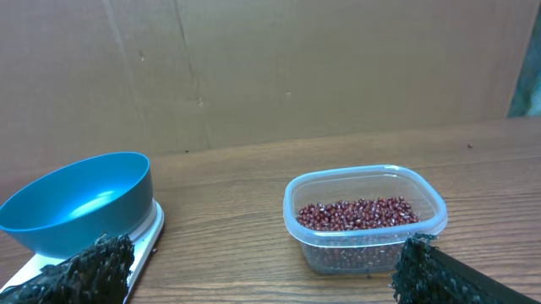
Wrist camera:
sideways alignment to the blue bowl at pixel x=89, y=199:
10.6 inches to the left
the blue bowl along-axis offset from the jaw tips:
10.5 inches
gripper lateral delta to the white scale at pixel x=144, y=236:
6.5 inches to the left
